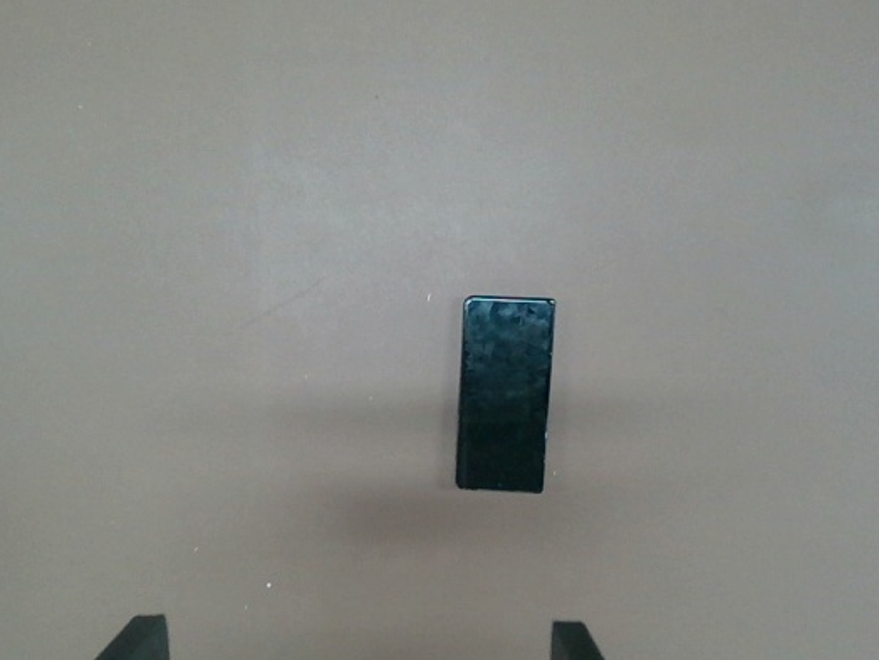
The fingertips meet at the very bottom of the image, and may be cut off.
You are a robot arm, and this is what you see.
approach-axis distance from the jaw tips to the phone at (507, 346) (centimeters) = 36.3
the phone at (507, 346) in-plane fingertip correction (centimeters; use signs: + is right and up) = (+9.3, +6.0)
